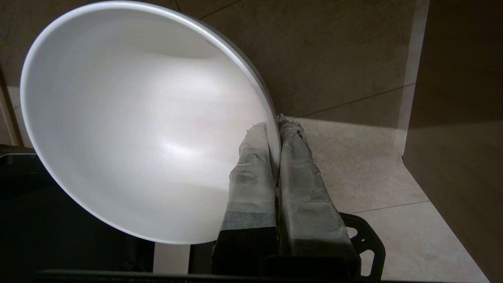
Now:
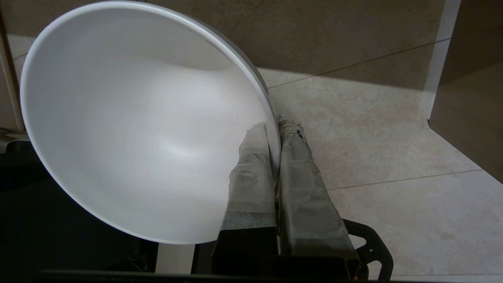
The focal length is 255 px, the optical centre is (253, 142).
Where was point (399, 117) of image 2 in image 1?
[377, 153]
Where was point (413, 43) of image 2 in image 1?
[383, 87]
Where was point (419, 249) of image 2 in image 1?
[406, 270]
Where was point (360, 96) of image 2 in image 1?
[339, 135]
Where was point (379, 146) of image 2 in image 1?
[361, 179]
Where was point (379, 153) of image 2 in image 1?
[362, 184]
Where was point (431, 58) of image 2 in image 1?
[401, 100]
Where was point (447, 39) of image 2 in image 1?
[413, 84]
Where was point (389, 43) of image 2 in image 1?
[362, 88]
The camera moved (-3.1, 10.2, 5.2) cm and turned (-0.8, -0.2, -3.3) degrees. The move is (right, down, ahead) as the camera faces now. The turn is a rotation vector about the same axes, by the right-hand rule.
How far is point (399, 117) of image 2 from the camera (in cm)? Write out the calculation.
Same point in image 1: (377, 153)
Lens distortion: small
With the camera's turn undone = (377, 153) rotated by (0.8, 0.2, 3.3) degrees = (377, 157)
Shift in y = 157 - 117 = 40 px
Pixels from centre = 157 - 142 = 15 px
Depth = (focal length * move down - pixels from centre * move ahead) / shift = (255 * 10.2 - 15 * 5.2) / 40 = (2601 - 78) / 40 = 2523 / 40 = 63.1 cm
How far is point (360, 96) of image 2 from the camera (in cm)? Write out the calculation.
Same point in image 1: (339, 135)
Lens distortion: small
With the camera's turn undone = (339, 135) rotated by (0.8, 0.2, 3.3) degrees = (340, 136)
Shift in y = 136 - 96 = 40 px
Pixels from centre = 136 - 142 = -6 px
Depth = (focal length * move down - pixels from centre * move ahead) / shift = (255 * 10.2 - (-6) * 5.2) / 40 = (2601 - (-31.2)) / 40 = 2632.2 / 40 = 65.8 cm
